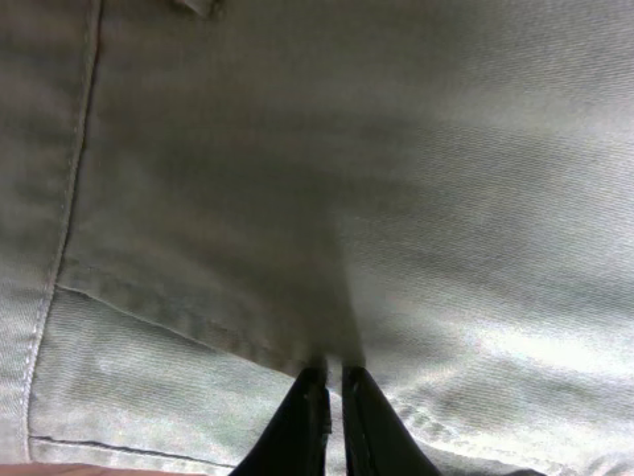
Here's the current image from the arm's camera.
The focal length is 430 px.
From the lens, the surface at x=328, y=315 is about 0.11 meters away.
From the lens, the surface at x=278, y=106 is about 0.09 meters away.
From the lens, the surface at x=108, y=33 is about 0.08 meters away.
